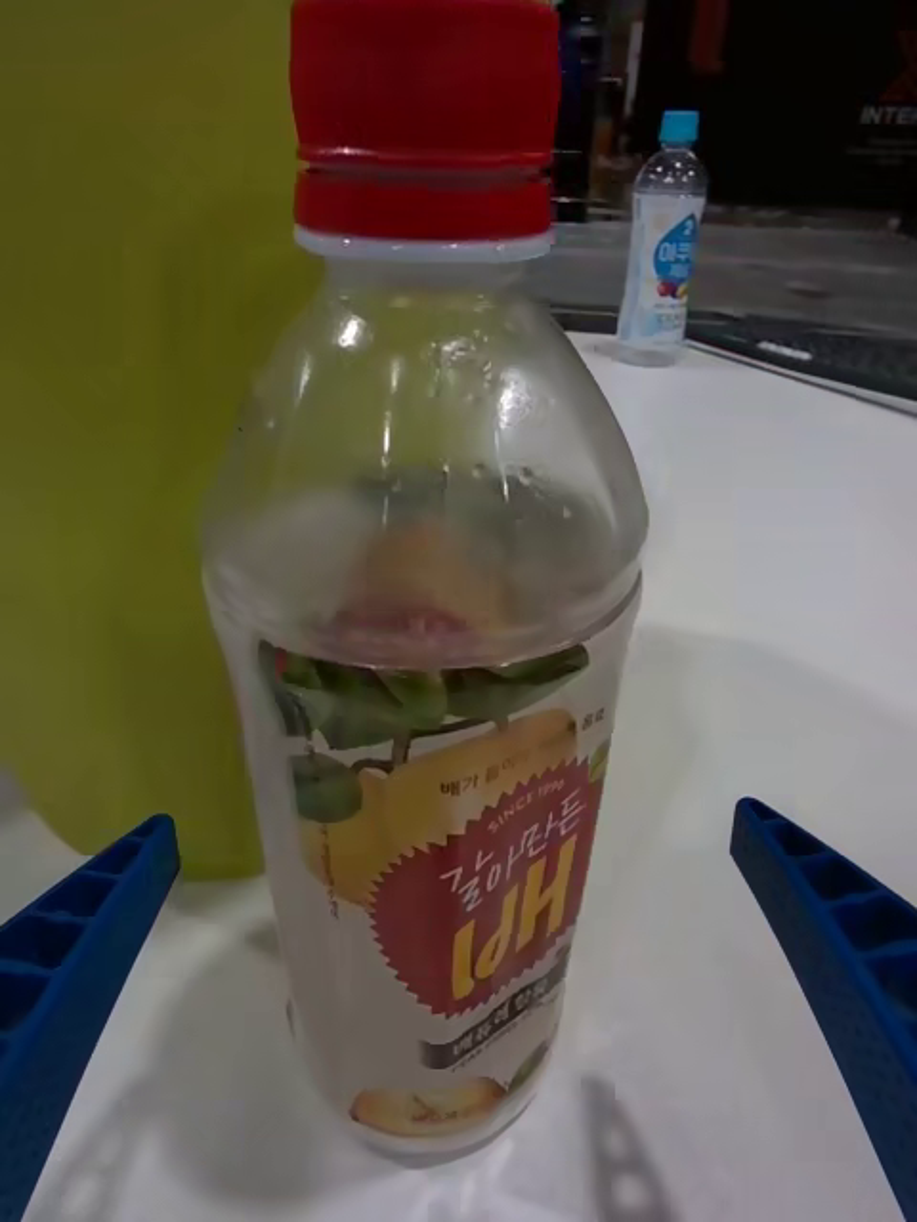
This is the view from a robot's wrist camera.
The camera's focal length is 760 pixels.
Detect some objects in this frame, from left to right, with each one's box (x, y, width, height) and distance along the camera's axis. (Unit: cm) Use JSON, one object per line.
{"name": "yellow-green container", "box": [0, 0, 319, 876], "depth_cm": 12.2}
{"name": "plastic bottle", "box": [204, 0, 442, 1157], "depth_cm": 8.8}
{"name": "black keyboard", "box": [552, 307, 365, 96], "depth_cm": 67.7}
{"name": "plastic bottle", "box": [615, 111, 92, 254], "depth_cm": 62.0}

